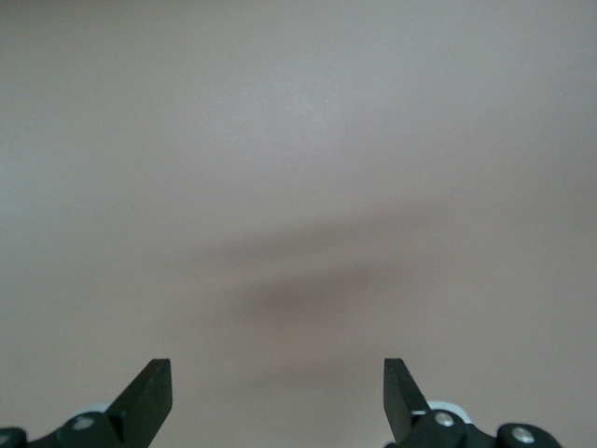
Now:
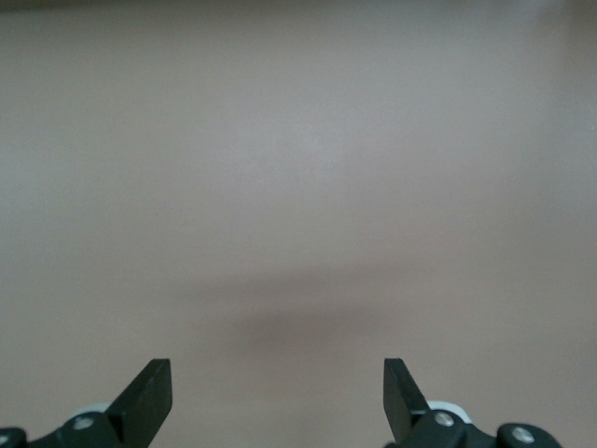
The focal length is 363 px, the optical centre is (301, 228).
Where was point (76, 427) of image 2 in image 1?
on the gripper
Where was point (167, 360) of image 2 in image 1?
on the gripper
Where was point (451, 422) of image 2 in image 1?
on the gripper
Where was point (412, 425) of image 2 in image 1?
on the gripper
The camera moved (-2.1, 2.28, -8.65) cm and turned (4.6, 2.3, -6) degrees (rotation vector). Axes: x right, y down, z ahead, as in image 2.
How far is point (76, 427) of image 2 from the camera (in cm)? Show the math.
Match in image 1: it moves with the camera, so can't triangulate
Depth ≈ 10.3 cm
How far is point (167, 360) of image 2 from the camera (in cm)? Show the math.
Match in image 1: it moves with the camera, so can't triangulate
Depth ≈ 16.6 cm
